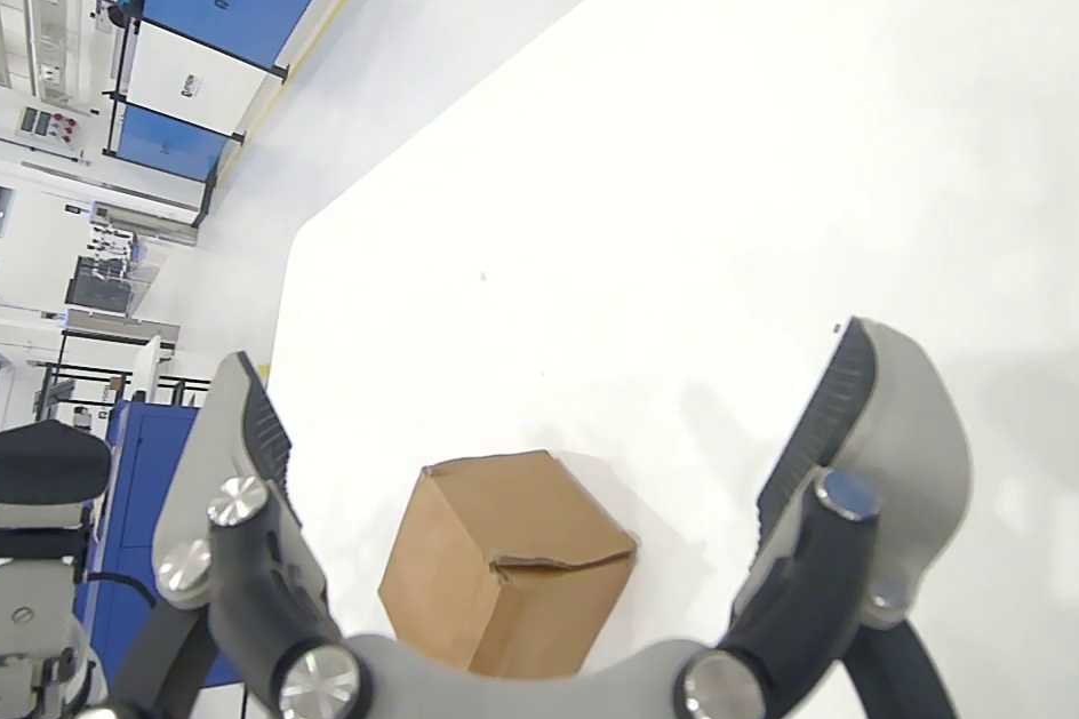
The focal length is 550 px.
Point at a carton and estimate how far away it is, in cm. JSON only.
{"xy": [501, 542], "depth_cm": 22.6}
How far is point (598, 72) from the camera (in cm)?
35.9
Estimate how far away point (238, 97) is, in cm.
472.6
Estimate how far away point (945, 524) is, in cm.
7.1
